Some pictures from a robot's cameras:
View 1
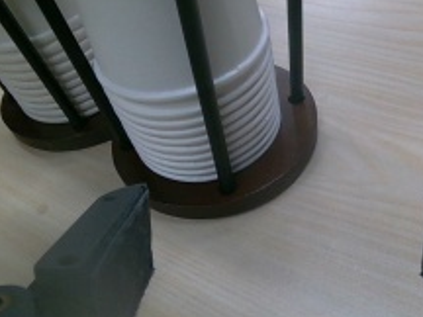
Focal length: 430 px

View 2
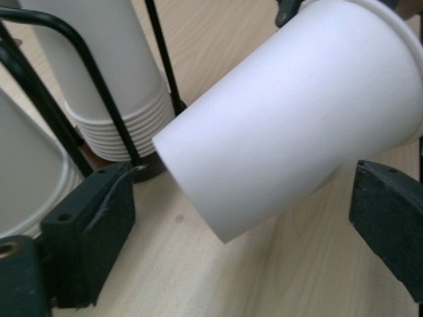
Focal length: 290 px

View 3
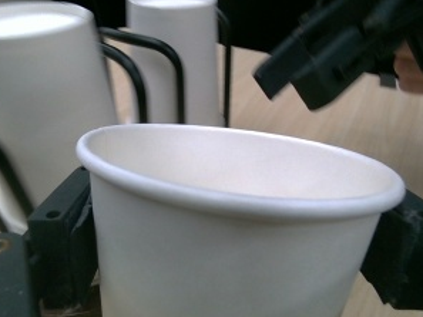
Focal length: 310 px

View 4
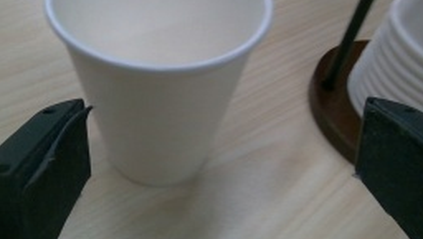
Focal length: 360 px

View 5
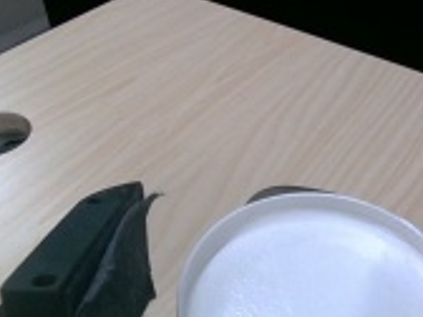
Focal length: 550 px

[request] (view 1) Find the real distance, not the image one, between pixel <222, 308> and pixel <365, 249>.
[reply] 63mm.
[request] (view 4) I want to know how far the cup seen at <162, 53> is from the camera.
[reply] 167mm.
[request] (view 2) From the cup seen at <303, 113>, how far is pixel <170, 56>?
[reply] 275mm.
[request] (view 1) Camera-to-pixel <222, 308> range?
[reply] 167mm.
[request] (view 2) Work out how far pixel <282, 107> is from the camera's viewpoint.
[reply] 107mm.
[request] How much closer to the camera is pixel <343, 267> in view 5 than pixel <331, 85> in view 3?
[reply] 41mm.
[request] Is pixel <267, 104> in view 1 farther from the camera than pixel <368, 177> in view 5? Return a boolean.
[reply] False
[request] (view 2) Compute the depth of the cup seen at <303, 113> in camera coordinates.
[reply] 107mm.
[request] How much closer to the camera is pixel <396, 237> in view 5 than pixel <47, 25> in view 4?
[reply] 112mm.
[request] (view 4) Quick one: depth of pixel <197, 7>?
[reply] 155mm.
